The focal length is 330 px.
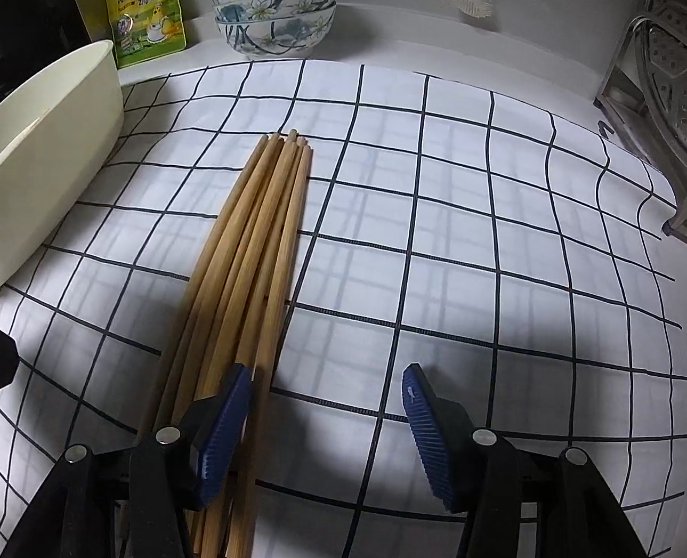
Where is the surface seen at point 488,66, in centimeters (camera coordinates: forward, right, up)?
(28.8, 16.7, 24.3)

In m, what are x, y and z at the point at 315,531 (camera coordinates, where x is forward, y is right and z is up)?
(0.097, -0.009, -0.096)

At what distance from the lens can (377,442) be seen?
11.6 centimetres

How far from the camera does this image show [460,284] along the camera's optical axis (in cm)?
15.0

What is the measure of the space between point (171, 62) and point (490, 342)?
44.5 centimetres

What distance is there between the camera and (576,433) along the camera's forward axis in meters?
0.113

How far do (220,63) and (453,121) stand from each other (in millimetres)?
257

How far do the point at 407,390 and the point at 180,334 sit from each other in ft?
0.329

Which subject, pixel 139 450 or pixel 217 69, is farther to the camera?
pixel 217 69

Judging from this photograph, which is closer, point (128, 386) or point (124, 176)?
point (128, 386)

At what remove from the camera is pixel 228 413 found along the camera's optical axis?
0.088 metres

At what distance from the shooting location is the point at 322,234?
0.533ft

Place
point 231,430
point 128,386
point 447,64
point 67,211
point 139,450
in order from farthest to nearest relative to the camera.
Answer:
point 447,64 > point 67,211 > point 128,386 > point 231,430 > point 139,450

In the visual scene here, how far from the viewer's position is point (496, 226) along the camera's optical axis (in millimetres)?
168

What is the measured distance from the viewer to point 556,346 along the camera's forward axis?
0.438 ft

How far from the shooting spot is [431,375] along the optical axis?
12.9 cm

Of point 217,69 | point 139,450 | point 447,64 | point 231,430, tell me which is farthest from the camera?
point 447,64

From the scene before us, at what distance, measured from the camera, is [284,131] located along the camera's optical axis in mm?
204

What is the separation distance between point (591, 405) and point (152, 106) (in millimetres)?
381

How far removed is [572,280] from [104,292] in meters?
0.259

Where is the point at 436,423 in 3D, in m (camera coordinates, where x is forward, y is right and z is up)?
(0.084, 0.027, -0.040)

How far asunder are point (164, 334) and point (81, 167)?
0.473 ft
